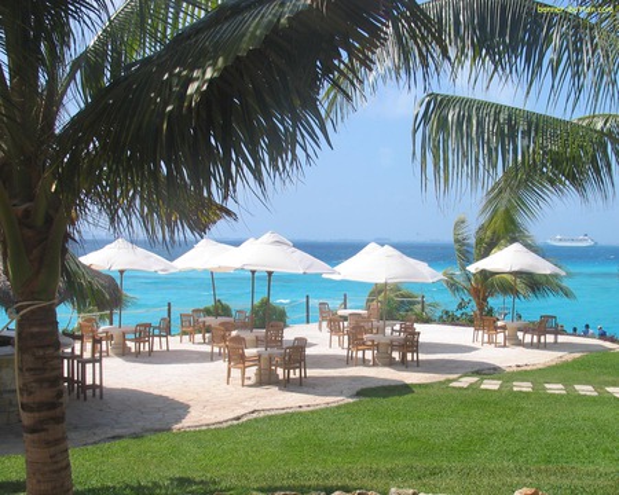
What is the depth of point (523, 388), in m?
11.38
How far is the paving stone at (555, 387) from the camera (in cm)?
1155.5
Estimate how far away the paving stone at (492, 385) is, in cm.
1182.0
